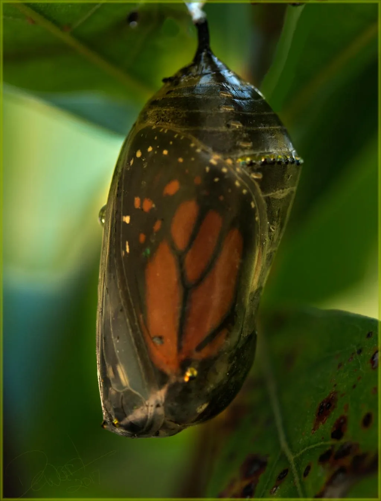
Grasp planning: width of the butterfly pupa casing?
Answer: 0.01 metres
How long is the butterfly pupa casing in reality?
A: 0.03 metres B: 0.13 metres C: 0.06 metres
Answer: A
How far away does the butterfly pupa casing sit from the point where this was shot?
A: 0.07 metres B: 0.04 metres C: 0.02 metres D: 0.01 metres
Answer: B
